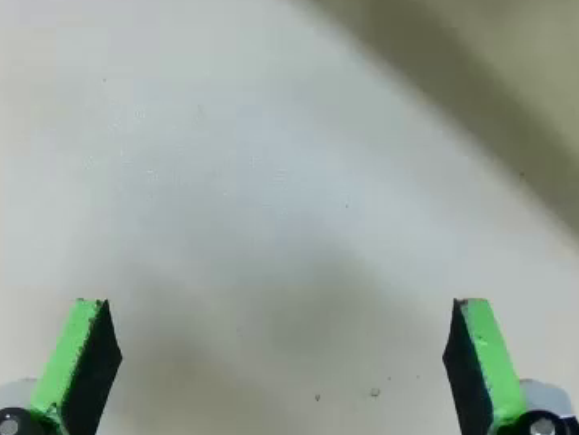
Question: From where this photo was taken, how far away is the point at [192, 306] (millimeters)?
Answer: It's 243 millimeters away.

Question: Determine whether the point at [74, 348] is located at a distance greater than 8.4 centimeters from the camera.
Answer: Yes.

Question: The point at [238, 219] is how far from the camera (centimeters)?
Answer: 24.5 centimeters from the camera.

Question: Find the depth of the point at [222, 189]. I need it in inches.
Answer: Close to 9.6 inches.

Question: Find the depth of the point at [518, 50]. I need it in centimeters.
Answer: I'd estimate 26.3 centimeters.

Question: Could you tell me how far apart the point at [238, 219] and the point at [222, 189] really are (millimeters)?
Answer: Just about 15 millimeters.

